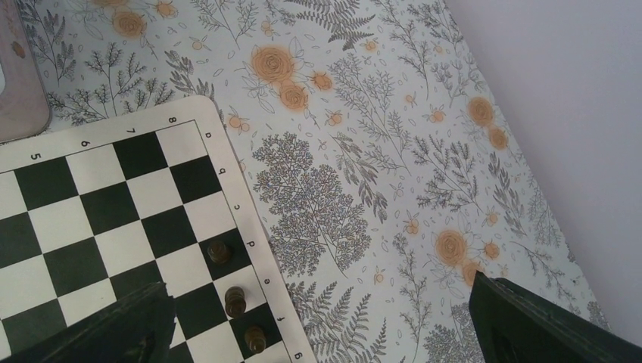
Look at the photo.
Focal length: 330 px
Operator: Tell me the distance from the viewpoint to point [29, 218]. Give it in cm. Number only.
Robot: 26
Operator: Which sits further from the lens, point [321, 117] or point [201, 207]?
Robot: point [321, 117]
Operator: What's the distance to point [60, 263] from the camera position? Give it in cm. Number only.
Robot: 26
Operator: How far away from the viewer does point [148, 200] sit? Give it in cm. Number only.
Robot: 29
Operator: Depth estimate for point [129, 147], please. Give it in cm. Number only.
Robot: 29
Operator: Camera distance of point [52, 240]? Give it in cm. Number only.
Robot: 26
